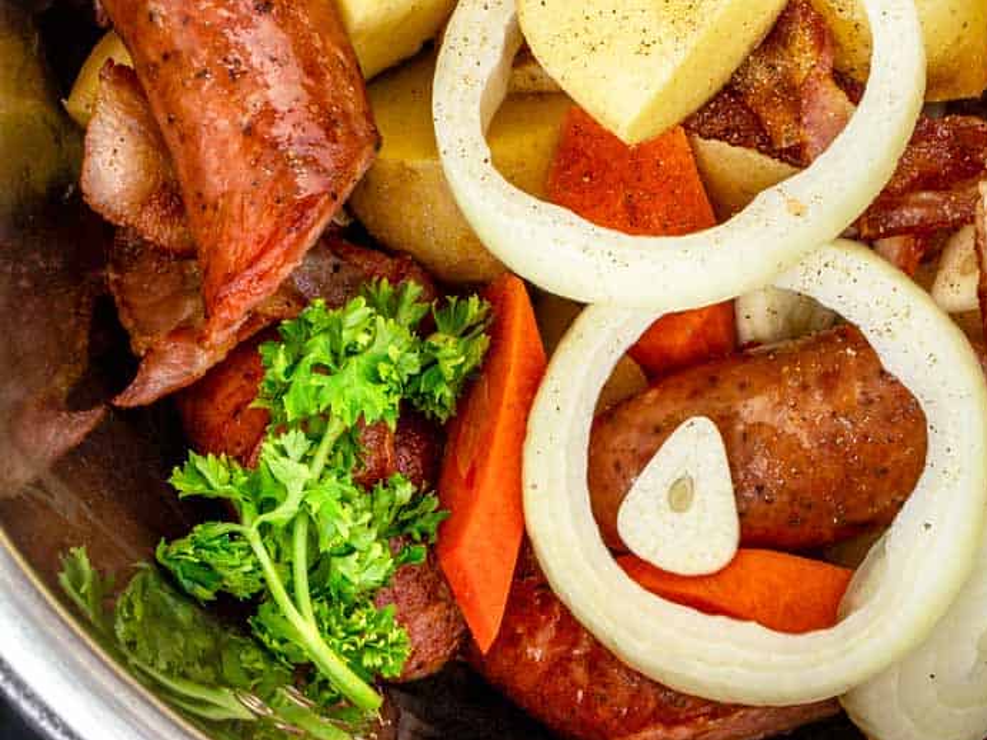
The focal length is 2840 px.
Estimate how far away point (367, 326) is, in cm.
42.1
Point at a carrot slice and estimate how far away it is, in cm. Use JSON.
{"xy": [489, 465], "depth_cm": 43.0}
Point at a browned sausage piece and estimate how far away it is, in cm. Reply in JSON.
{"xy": [226, 55], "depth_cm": 40.7}
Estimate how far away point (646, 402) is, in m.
0.436
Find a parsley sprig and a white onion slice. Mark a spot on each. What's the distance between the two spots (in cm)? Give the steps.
Parsley sprig: at (320, 486), depth ≈ 41.3 cm
White onion slice: at (740, 235), depth ≈ 42.8 cm
Offset across the image ≈ 7.0 cm
Depth offset = 42.8 - 41.3 = 1.5 cm
Distance = √(offset across the image² + depth offset²) = √(7.0² + 1.5²) = 7.2 cm
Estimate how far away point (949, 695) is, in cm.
43.1
